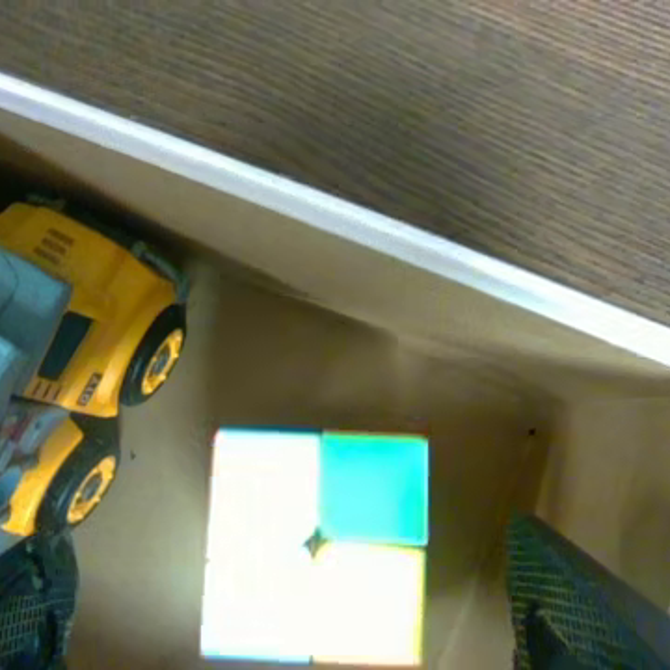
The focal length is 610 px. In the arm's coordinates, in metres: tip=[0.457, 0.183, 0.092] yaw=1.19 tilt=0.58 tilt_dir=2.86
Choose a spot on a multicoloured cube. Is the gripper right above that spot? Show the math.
Multicoloured cube: pixel (319, 501)
Going straight down, the gripper lands at: (285, 513)
Error right in the image ≈ 0.008 m
Error up in the image ≈ 0.002 m
Image right, in the arm's axes = (cos(yaw), sin(yaw)) = (cos(1.19), sin(1.19)) = (0.372, 0.928)
Image up, in the arm's axes = (-sin(yaw), cos(yaw)) = (-0.928, 0.372)
Move = error right × image right + error up × image up = 0.008 × (0.372, 0.928) + 0.002 × (-0.928, 0.372) = (0.001, 0.008) m
Target = tip + move = (0.457, 0.183) + (0.001, 0.008) = (0.458, 0.191) m
Distance to move = √(0.001² + 0.008²) = 0.008 m
Lined up (within 0.02 m)? 0.008 < 0.02, so yes
